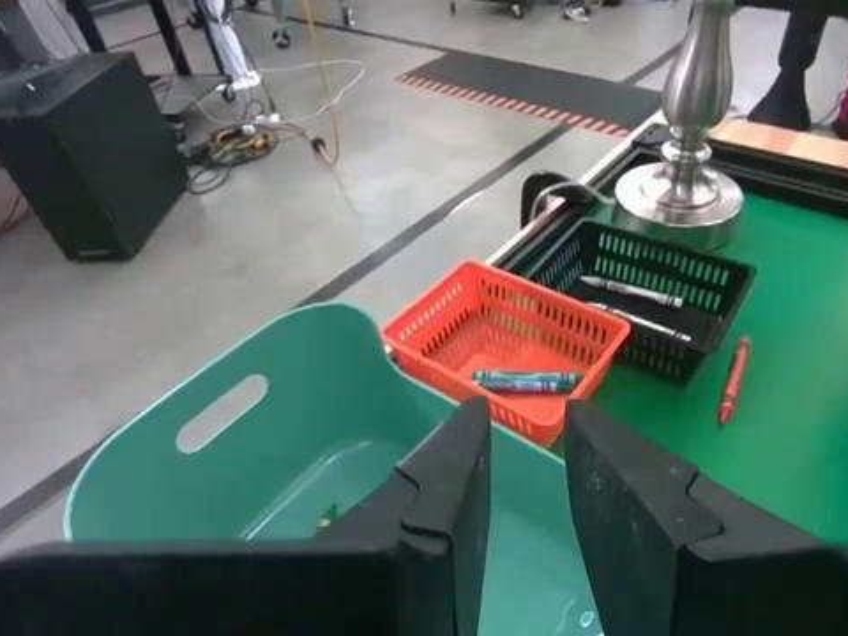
<question>From the camera's perspective, should a hand pushing the red crayon at (732, 375) sideways toward the gripper start on its right or left side?</question>
<answer>right</answer>
<question>Which image half, right or left, should the arm drop a lid in so it is on the other side from the red crayon at (732, 375)?</question>
<answer>left</answer>
